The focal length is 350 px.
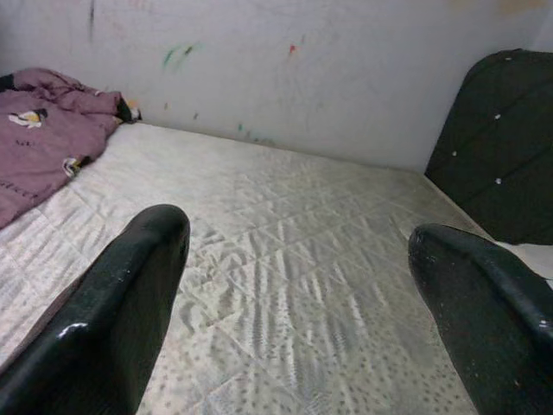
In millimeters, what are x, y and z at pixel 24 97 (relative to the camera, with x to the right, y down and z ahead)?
(-872, -374, 1204)

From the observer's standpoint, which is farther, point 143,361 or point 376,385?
point 376,385

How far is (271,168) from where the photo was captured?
127.5 centimetres

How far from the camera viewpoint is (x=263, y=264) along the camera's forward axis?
764mm

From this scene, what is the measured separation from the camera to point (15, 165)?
872 millimetres

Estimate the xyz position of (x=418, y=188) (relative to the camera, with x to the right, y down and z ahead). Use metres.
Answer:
(0.560, -0.074, 1.414)

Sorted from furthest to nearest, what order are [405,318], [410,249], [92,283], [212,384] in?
1. [405,318]
2. [212,384]
3. [410,249]
4. [92,283]

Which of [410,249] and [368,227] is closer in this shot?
[410,249]

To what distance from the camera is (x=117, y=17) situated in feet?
4.109

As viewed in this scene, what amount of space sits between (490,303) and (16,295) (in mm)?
688

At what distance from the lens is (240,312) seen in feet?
2.069

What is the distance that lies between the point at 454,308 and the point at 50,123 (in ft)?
4.273

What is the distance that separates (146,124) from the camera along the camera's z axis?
4.558ft

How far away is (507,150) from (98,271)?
132.4cm

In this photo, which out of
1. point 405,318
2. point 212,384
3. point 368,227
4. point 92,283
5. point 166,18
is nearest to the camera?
point 92,283

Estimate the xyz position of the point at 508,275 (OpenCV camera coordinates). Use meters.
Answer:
(0.044, 0.013, 0.067)

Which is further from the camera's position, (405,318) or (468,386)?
(405,318)

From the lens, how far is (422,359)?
2.049 feet

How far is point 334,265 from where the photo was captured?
819 millimetres

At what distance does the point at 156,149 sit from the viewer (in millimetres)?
1204

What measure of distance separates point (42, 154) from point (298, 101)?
90.4 centimetres

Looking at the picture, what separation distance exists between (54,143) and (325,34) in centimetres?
98.7

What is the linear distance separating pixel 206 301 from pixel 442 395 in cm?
42.5
